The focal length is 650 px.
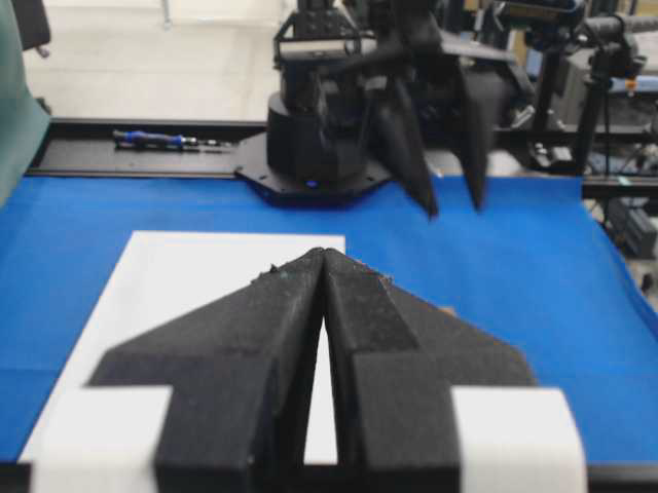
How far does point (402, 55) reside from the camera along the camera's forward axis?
0.42m

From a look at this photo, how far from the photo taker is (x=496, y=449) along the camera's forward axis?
7.3cm

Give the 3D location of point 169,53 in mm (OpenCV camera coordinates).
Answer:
(-837, -1066, 3672)

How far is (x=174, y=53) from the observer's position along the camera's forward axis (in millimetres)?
3675

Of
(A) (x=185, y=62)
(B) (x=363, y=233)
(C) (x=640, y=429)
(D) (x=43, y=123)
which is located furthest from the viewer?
(A) (x=185, y=62)

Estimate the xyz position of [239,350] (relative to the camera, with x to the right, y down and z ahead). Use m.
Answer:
(-0.011, 0.015, 0.095)

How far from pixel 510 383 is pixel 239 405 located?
0.04m

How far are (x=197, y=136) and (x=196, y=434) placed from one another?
2.925ft

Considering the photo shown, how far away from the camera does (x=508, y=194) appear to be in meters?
0.79

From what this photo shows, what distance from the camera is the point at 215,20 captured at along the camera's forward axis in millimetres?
4343

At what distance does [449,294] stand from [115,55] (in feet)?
11.26

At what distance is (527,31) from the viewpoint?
1.963ft

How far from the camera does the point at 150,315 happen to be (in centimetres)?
57.6

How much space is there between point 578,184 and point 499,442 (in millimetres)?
777

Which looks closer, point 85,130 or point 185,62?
point 85,130

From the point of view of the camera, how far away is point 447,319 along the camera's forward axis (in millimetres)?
111

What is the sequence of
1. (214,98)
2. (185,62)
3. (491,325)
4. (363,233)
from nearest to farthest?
(491,325) < (363,233) < (214,98) < (185,62)

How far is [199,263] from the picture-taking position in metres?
0.65

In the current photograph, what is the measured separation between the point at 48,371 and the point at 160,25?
4057 mm

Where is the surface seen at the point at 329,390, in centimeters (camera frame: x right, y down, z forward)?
(0.9, 11.2, 50.0)

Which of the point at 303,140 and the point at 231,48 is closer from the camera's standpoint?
the point at 303,140

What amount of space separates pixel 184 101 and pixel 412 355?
3.12m

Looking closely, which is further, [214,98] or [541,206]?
[214,98]
